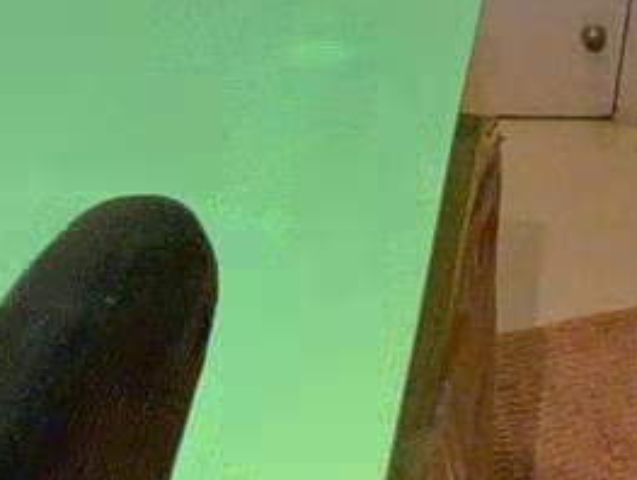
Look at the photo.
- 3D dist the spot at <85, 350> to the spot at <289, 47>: 36 cm.
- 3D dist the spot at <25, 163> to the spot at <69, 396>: 33 cm.
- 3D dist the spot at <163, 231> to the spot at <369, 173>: 28 cm.
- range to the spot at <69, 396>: 7 cm.
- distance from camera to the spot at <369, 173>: 37 cm.
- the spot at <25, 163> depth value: 39 cm.
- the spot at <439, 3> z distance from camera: 44 cm.
